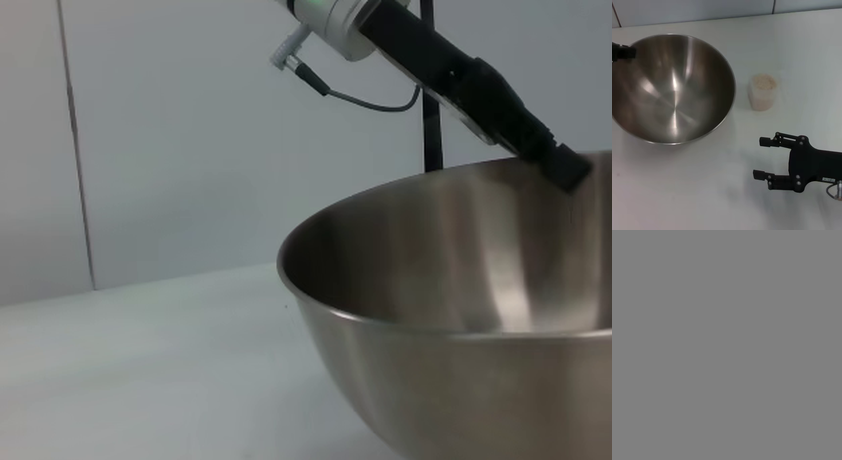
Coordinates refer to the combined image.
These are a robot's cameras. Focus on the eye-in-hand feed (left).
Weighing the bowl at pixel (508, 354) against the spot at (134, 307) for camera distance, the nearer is the bowl at pixel (508, 354).
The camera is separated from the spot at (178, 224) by 35.6in.
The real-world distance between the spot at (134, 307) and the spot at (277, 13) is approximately 14.0in.
